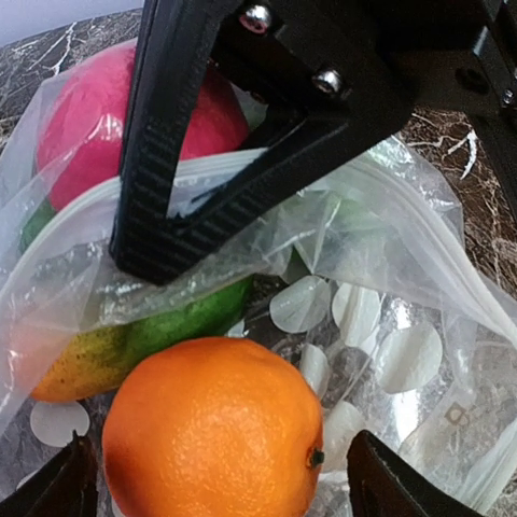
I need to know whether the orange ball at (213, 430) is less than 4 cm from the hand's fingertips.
Yes
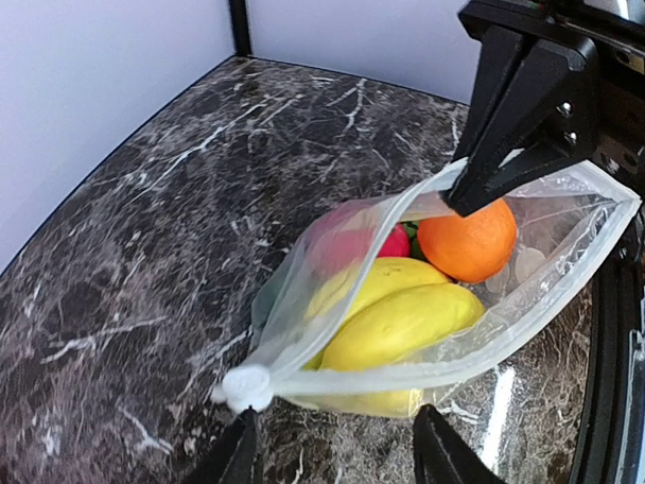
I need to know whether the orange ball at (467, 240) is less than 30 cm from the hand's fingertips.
Yes
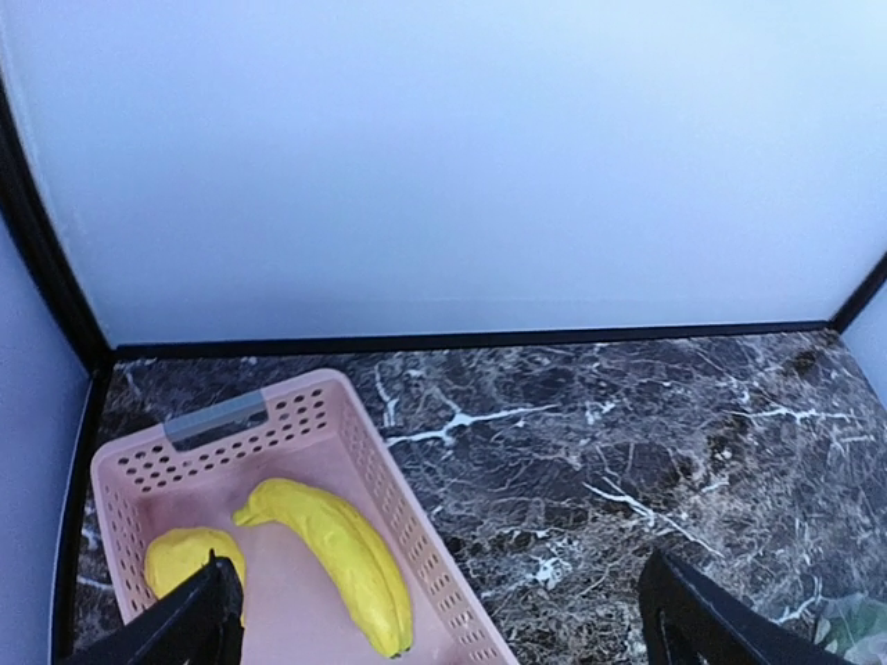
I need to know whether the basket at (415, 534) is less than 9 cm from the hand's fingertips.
No
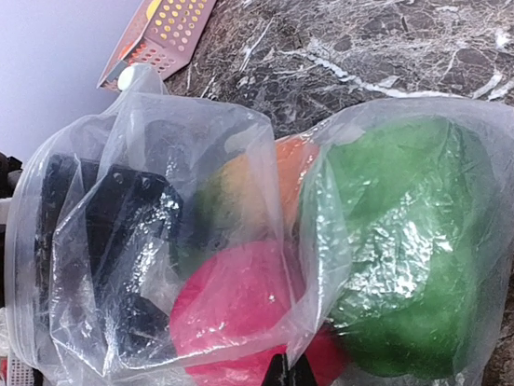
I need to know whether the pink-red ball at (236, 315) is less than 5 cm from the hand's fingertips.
Yes
